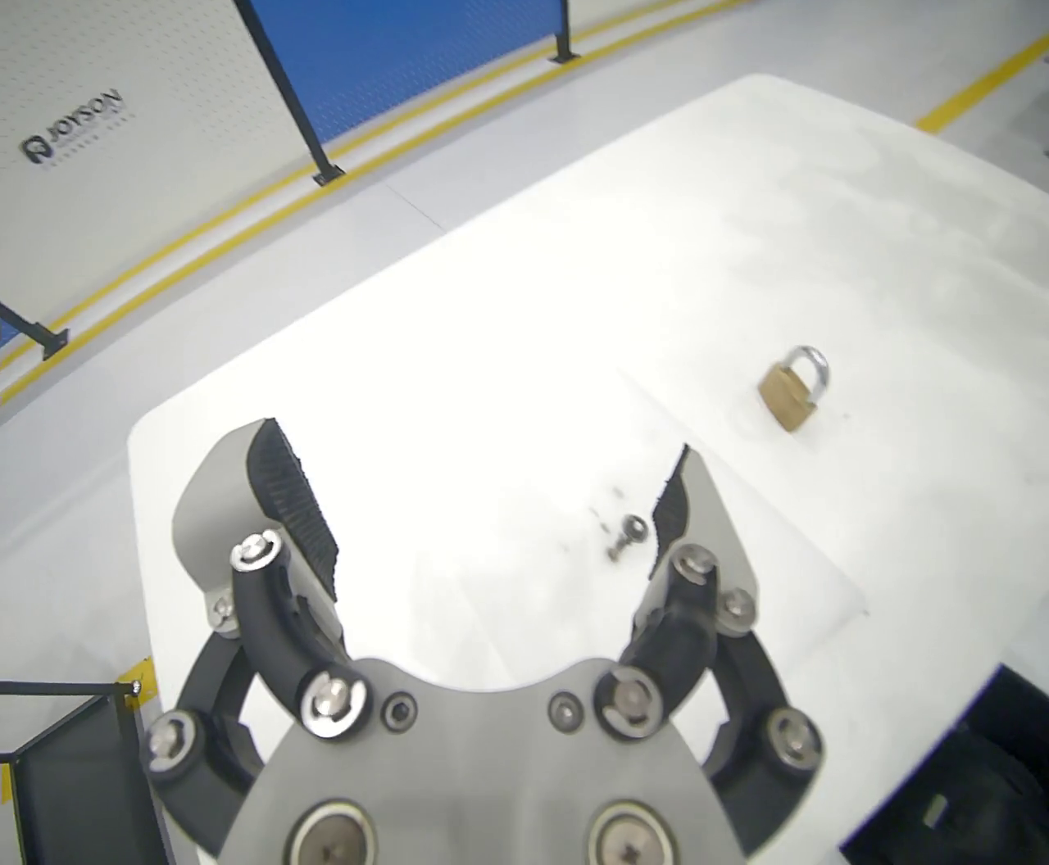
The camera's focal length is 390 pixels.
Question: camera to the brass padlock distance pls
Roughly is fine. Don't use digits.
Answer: twenty-eight centimetres

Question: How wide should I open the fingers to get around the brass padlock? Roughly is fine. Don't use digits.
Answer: four centimetres

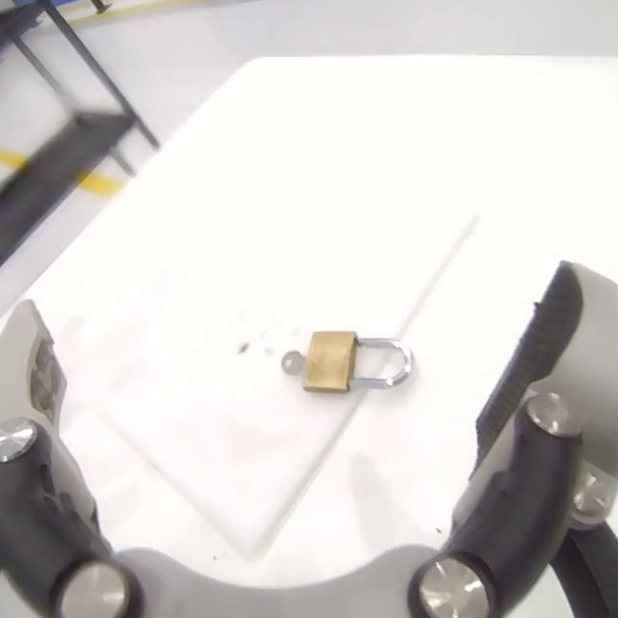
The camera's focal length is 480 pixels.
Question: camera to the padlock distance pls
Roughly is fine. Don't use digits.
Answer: thirty-four centimetres

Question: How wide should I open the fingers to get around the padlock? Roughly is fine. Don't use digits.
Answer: four centimetres

